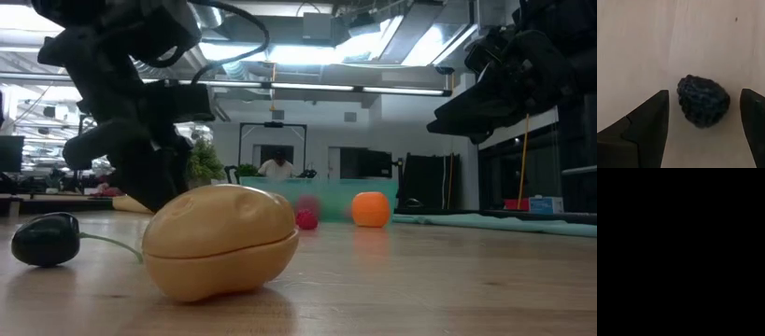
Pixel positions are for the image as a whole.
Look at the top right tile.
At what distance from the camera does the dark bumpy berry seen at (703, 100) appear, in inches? 4.0 in
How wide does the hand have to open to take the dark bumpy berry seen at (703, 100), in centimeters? 2.8 cm
